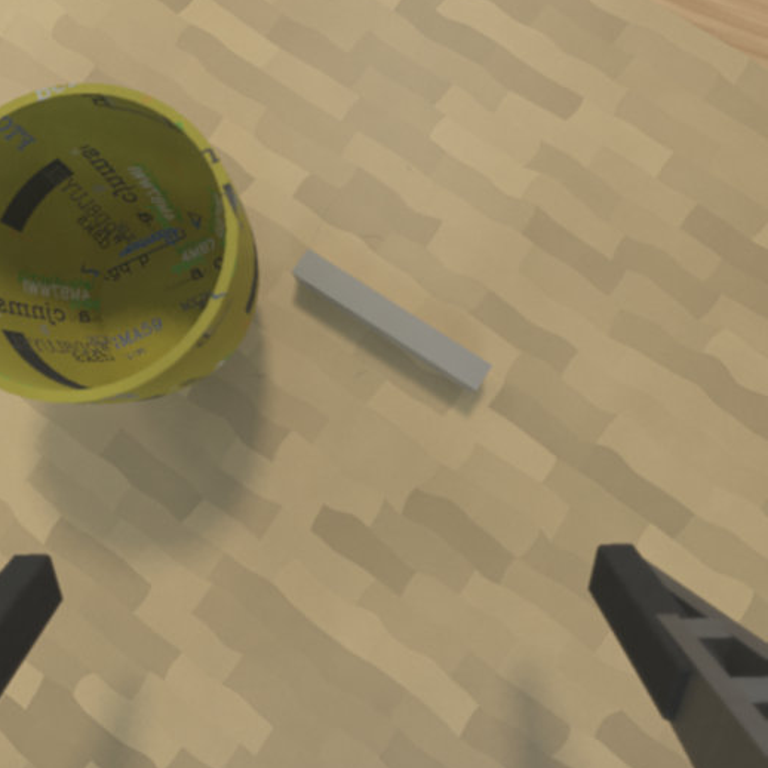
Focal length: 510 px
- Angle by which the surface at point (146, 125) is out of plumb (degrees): 1°
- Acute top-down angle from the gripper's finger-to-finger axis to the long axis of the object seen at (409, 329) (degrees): 34°
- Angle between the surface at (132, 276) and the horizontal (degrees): 0°
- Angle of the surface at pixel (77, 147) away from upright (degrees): 5°
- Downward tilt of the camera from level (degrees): 85°
